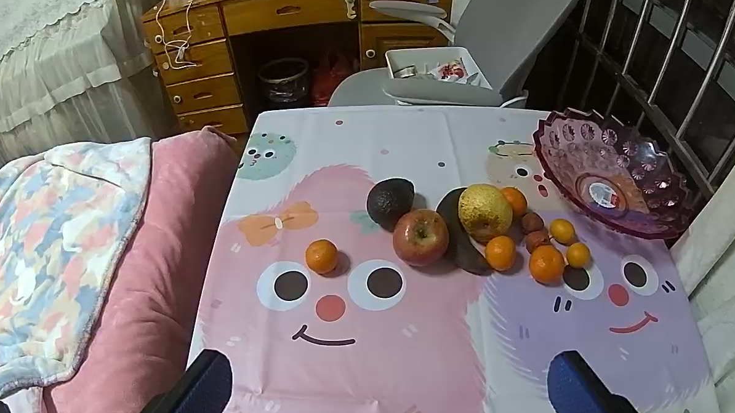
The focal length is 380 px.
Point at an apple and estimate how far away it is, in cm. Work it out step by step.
Position in the image: (420, 239)
Endpoints: (392, 237), (449, 237)
Size in the image = 449 - 392 = 57 px
Actual size ≈ 6.5 cm
Depth = focal length · actual size / size in the image = 380 · 6.5 / 57 = 43.3 cm
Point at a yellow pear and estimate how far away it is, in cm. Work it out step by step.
Position in the image: (485, 211)
Endpoints: (472, 185), (495, 236)
Size in the image = √((495 - 472)² + (236 - 185)²) = 56 px
Actual size ≈ 6.8 cm
Depth = focal length · actual size / size in the image = 380 · 6.8 / 56 = 46.1 cm
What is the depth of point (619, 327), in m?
0.406
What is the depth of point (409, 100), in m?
0.657
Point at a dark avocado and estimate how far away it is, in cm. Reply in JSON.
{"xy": [389, 200], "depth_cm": 45.7}
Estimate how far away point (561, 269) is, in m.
0.425
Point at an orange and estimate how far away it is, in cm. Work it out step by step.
Position in the image: (546, 264)
Endpoints: (546, 245), (546, 284)
Size in the image = 284 - 245 = 39 px
Actual size ≈ 4.6 cm
Depth = focal length · actual size / size in the image = 380 · 4.6 / 39 = 44.8 cm
